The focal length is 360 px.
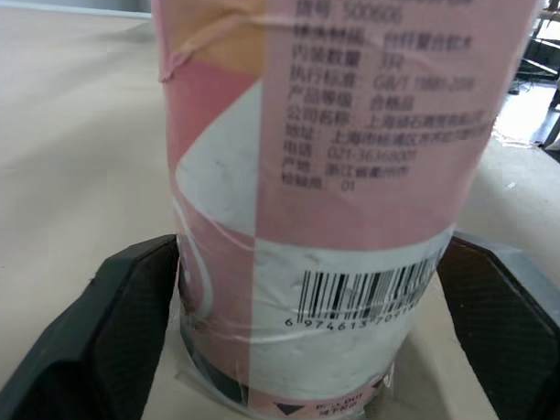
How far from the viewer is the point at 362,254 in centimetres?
5.7

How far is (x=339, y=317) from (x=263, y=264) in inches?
0.66

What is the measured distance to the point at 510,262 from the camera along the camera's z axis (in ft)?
0.23

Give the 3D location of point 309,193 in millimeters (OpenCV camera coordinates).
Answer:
(4, -2, 53)

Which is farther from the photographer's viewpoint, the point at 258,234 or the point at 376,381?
the point at 376,381

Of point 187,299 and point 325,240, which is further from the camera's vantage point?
point 187,299

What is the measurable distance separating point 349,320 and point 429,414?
42 mm

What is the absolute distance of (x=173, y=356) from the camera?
0.303 ft

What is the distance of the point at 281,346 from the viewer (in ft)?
0.22

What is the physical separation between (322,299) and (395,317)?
0.02m

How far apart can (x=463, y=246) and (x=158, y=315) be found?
0.07 m

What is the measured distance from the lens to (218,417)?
81mm

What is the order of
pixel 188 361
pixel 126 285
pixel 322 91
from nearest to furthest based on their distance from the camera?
1. pixel 322 91
2. pixel 126 285
3. pixel 188 361

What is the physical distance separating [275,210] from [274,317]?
0.02 meters

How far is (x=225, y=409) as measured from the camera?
0.08 metres

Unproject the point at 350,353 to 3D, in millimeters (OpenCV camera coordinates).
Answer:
(14, 28, 69)

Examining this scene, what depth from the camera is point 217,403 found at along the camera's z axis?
0.273 feet

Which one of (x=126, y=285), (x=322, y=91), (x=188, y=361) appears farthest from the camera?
(x=188, y=361)

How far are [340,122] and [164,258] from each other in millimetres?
55

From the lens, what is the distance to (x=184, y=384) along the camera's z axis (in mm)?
86

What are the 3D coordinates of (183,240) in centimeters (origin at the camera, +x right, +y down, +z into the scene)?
(-1.9, 0.6, 7.1)

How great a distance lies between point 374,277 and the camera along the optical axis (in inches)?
2.36
